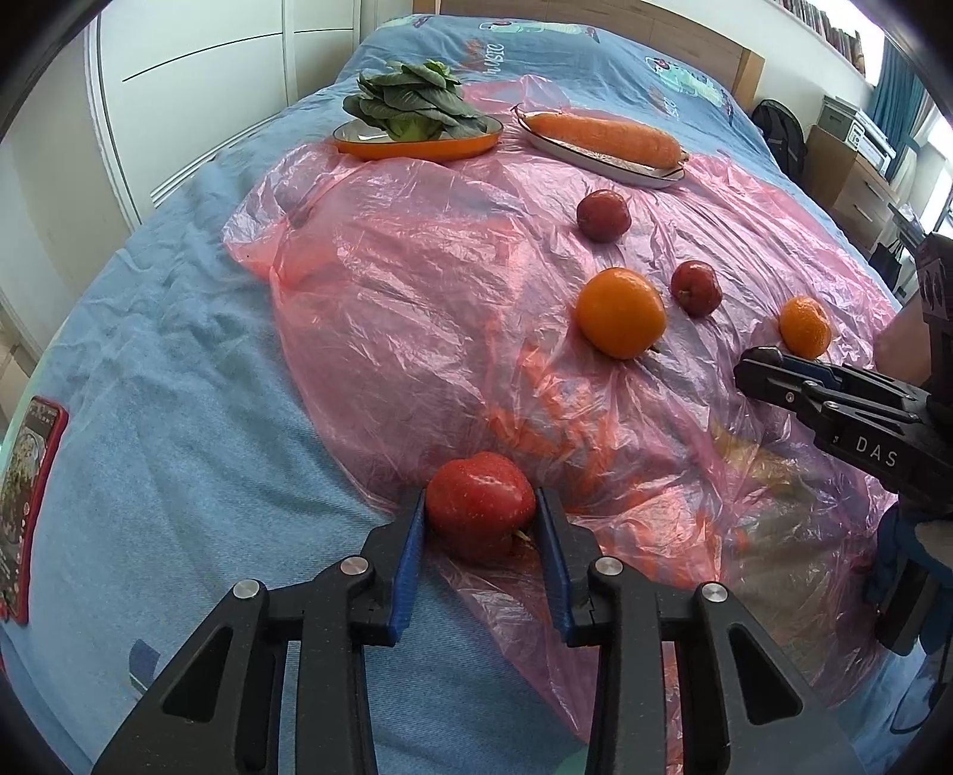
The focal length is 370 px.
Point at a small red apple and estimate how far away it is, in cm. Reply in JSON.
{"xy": [479, 499], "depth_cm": 10.1}
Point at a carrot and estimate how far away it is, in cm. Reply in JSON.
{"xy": [602, 138], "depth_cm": 27.7}
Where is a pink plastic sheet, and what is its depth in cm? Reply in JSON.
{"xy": [429, 310], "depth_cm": 14.2}
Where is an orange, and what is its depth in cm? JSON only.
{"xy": [621, 310], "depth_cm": 14.0}
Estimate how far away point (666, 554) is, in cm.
10.6
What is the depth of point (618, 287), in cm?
14.0
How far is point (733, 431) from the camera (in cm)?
13.9
